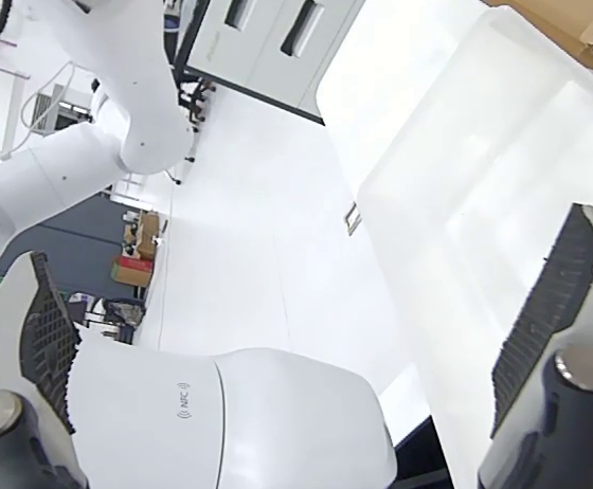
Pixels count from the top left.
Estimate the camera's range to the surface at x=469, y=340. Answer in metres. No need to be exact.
0.42
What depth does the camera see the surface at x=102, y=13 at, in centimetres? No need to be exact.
43
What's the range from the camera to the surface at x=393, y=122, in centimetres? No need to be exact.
65
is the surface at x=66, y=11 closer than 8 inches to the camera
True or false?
False.
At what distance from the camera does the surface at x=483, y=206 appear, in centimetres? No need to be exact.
45
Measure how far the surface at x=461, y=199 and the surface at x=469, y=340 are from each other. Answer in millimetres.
135
